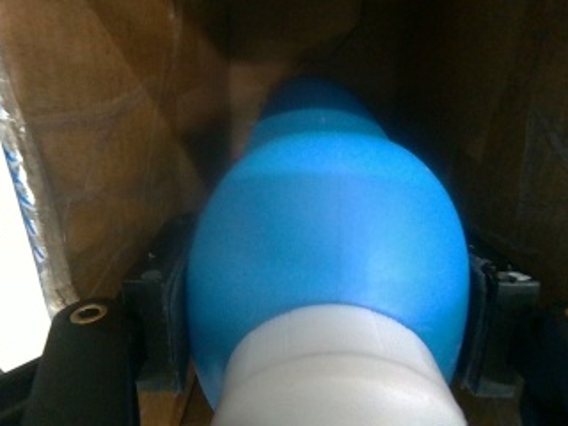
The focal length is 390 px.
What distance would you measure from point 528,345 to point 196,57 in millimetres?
133

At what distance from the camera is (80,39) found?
7.1 centimetres

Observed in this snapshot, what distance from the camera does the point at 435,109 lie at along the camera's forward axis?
0.498ft

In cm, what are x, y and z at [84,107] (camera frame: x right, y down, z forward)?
(-3.8, -2.0, 7.3)

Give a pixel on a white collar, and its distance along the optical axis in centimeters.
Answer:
(338, 368), 4.9 centimeters

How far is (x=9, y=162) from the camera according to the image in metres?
0.06

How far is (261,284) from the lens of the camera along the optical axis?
68mm

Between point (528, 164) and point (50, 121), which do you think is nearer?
point (50, 121)

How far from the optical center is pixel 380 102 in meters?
0.21

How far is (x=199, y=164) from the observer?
15.4 cm

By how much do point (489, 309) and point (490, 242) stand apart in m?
0.02

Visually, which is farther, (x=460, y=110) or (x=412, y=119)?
(x=412, y=119)

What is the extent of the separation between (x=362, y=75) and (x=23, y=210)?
18.0 cm

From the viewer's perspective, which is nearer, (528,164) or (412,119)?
(528,164)

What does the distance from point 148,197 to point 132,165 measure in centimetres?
1.2

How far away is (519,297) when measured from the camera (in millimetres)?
71

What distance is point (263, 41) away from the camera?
0.20 meters

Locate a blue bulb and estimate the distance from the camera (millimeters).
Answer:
[329,258], 66 millimeters

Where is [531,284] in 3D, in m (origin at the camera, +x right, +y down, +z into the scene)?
(0.045, 0.013, 0.071)
